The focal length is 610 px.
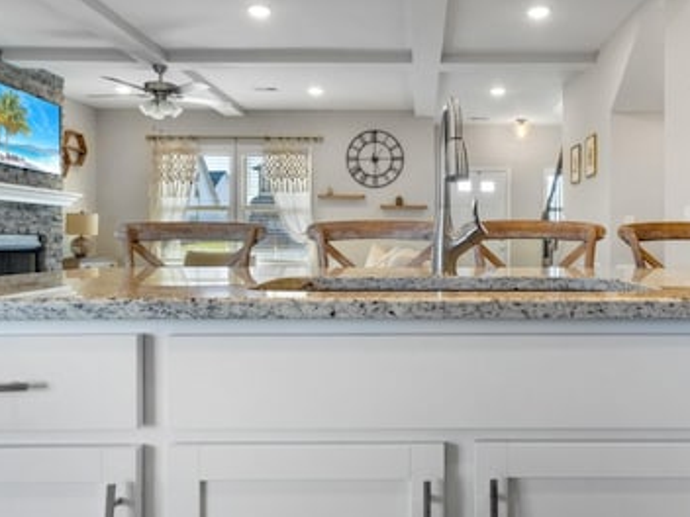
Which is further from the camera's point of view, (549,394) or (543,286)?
(543,286)

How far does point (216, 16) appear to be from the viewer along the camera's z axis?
4.55 meters

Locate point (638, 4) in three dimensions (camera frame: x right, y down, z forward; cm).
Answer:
(198, -172, 384)

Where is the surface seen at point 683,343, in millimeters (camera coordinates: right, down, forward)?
(482, 122, 824)

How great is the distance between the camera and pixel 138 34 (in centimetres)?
495

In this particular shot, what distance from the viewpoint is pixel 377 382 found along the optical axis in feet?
2.90

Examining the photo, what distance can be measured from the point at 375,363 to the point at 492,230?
1.18 meters

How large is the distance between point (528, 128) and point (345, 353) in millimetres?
7573

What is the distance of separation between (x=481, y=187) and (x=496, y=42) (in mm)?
3302

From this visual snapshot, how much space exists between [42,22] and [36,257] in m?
2.51

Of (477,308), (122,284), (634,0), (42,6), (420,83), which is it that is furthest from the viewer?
(420,83)

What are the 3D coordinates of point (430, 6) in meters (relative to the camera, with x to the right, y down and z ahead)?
(0.55, -1.60, 3.78)

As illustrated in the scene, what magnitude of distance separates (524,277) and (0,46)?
5616 millimetres

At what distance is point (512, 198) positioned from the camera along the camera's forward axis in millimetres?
7937

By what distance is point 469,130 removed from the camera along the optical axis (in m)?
7.76

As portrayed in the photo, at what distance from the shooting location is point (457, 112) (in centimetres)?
129

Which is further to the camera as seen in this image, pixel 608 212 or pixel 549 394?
pixel 608 212

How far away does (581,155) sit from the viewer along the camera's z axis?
5505 mm

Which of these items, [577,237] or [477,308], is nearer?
[477,308]

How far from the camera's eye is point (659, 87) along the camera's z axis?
4198 mm

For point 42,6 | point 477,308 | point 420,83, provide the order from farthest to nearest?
1. point 420,83
2. point 42,6
3. point 477,308

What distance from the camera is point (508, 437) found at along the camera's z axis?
0.86 m

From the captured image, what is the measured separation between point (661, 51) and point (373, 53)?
243 cm
